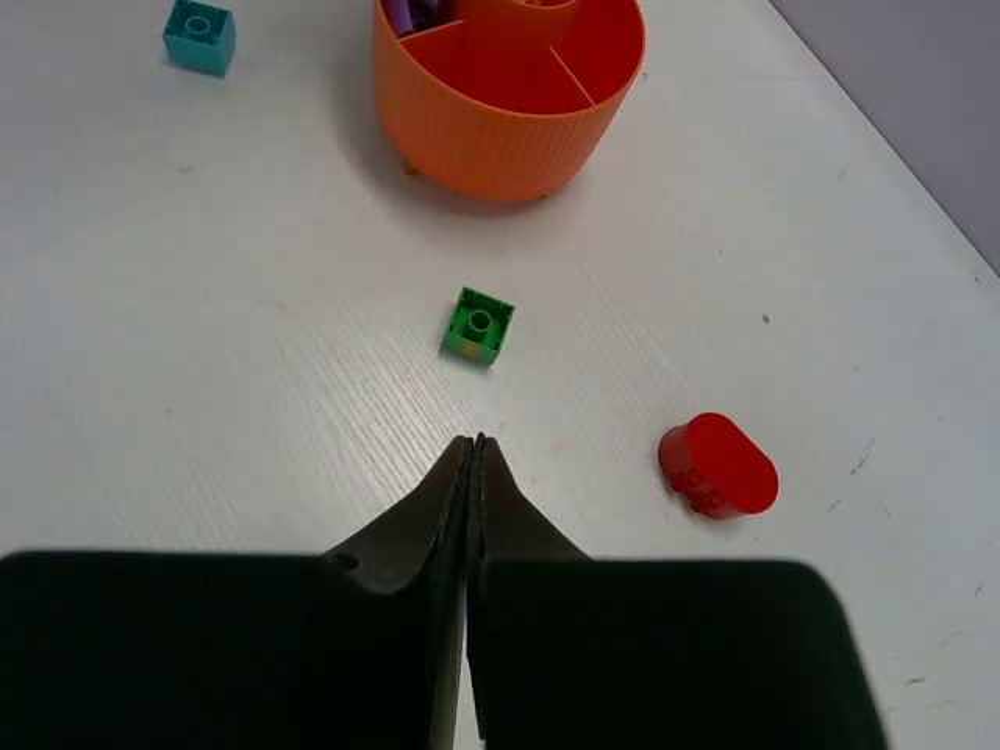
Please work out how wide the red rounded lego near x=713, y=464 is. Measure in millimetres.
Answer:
63 millimetres.
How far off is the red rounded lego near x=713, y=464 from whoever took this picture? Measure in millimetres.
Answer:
335 millimetres.
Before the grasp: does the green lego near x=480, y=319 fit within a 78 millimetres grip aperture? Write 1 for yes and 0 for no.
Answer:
1
